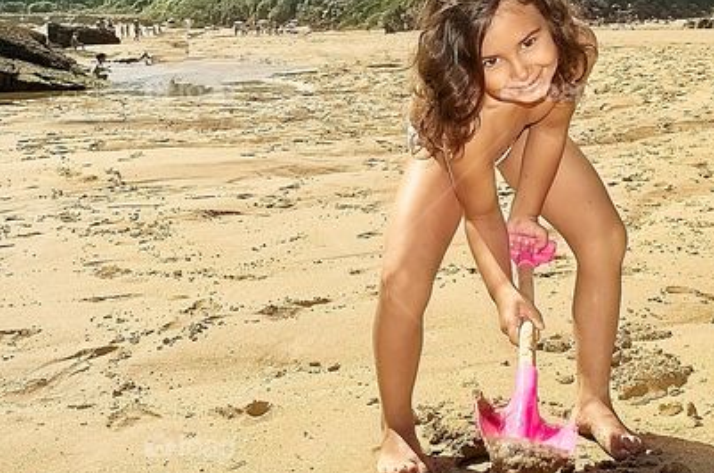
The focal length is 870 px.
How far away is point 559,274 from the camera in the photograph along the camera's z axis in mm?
3502

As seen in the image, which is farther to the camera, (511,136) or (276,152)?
(276,152)

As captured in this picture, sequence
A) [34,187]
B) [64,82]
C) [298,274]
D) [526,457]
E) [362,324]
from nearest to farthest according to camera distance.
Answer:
[526,457], [362,324], [298,274], [34,187], [64,82]

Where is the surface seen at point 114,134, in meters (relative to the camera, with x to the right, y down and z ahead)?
(-2.27, -1.02, 8.79)

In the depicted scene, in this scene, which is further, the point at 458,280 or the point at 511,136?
the point at 458,280

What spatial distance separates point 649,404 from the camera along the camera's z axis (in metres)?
2.40

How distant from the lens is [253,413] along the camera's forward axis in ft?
8.71

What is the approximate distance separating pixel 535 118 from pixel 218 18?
55.6 meters

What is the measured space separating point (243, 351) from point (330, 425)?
28.1 inches

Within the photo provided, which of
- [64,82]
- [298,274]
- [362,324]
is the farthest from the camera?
[64,82]

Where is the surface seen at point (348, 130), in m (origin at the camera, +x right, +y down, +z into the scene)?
(-0.06, -0.99, 8.12)

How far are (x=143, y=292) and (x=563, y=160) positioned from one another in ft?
6.96

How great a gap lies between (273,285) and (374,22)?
130 ft

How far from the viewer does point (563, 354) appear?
2.81 meters

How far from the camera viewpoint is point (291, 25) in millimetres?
47712

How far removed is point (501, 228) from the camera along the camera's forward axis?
214 cm

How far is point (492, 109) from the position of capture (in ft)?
6.73

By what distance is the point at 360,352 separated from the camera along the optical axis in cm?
302

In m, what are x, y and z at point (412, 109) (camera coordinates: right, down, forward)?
(0.13, -0.31, 2.06)

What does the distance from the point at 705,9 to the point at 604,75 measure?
31652 millimetres

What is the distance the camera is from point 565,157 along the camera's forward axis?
86.7 inches

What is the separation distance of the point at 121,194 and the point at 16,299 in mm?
1916

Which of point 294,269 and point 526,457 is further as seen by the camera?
point 294,269
